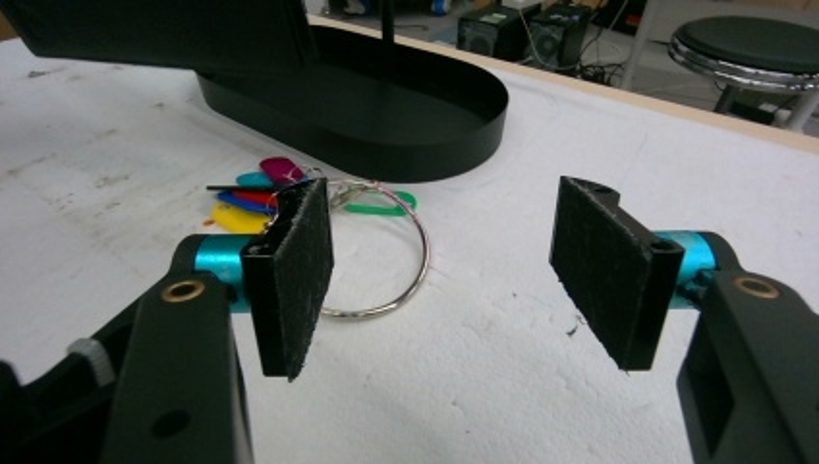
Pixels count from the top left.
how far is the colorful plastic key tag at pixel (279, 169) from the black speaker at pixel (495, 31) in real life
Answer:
approx. 141.2 centimeters
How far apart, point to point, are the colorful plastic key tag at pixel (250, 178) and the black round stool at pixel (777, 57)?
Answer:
approx. 96.4 centimeters
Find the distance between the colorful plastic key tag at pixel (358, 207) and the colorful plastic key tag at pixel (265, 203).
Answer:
approx. 5.4 centimeters
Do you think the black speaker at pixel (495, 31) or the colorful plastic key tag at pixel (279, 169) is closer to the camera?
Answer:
the colorful plastic key tag
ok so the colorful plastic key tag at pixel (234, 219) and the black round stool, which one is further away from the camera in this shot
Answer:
the black round stool
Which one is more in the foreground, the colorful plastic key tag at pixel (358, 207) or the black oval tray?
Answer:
the colorful plastic key tag
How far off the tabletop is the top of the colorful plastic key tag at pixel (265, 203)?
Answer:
approx. 1.5 centimeters
